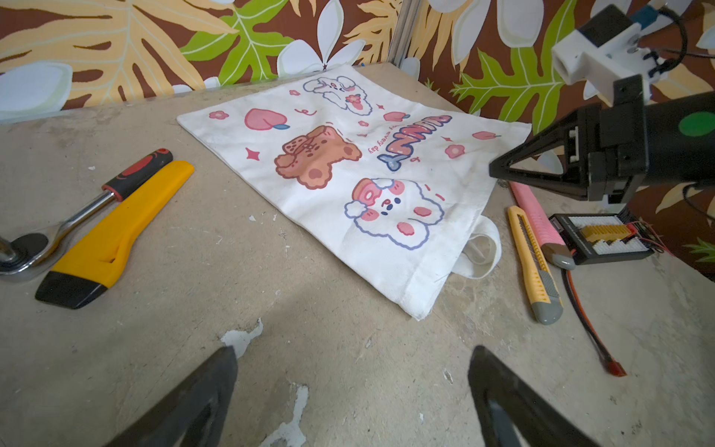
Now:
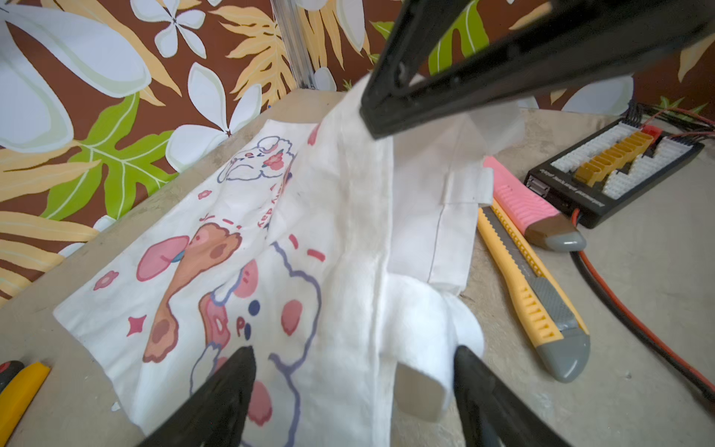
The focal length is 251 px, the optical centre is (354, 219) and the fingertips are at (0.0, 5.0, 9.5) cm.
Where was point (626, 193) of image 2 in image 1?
[605, 254]
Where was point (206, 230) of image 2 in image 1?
[330, 130]
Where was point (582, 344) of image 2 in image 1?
[558, 310]
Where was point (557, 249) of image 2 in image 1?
[556, 264]
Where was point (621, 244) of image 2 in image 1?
[590, 280]
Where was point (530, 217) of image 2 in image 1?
[548, 239]
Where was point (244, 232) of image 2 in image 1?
[359, 148]
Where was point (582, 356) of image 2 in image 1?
[556, 316]
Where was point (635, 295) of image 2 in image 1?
[588, 306]
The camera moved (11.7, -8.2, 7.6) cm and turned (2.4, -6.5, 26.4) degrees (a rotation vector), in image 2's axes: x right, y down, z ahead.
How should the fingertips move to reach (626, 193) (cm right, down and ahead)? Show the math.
In image 1: (605, 254)
Lens distortion: small, but non-square pixels can throw off triangulation
Estimated depth ≈ 21.2 cm
Right of the camera ≈ 23.1 cm
Down from the camera ≈ -2.1 cm
From the fingertips = (right, down, depth) - fingertips = (23.1, -2.1, 21.2) - (0.0, 5.0, 9.5) = (23.1, -7.1, 11.7) cm
Is that point where the fingertips would close? no
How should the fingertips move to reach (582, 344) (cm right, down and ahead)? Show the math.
In image 1: (558, 310)
Lens distortion: small
Corrected for the turn = (558, 310) rotated by (-2.4, 6.5, -26.4) degrees = (637, 212)
Parallax in y = 212 - 344 = -132 px
Pixels from centre = 212 - 219 = -7 px
Depth = (focal length * move down - pixels from centre * move ahead) / parallax = (251 * (-8.2) - (-7) * 7.6) / (-132) = (-2058.2 - (-53.2)) / (-132) = -2005 / (-132) = 15.2 cm
Right of the camera ≈ 13.8 cm
Down from the camera ≈ 7.1 cm
From the fingertips = (right, down, depth) - fingertips = (13.8, 7.1, 15.2) - (0.0, 5.0, 9.5) = (13.8, 2.1, 5.7) cm
Is that point where the fingertips would close? no
